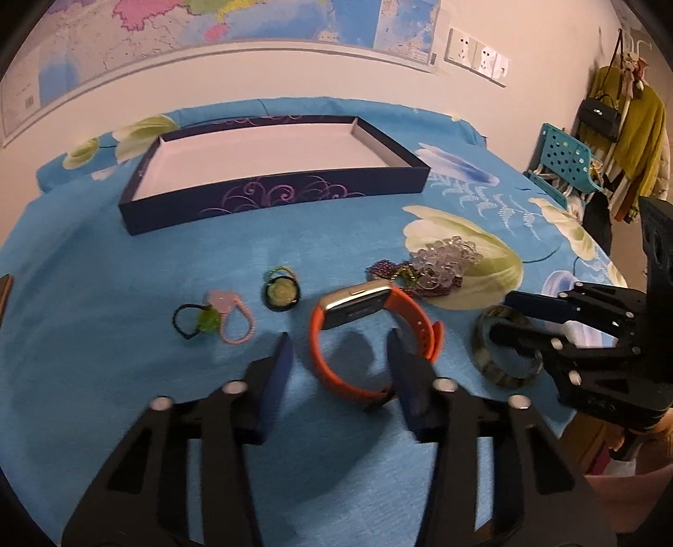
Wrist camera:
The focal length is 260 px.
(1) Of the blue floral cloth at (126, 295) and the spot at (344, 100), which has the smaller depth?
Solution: the blue floral cloth at (126, 295)
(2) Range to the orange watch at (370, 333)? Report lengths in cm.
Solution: 14.2 cm
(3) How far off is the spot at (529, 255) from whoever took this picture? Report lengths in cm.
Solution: 22.0 cm
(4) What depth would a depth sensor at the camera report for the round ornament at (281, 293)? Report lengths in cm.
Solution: 14.4 cm
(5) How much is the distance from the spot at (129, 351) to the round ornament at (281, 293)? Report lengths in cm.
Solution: 10.0 cm
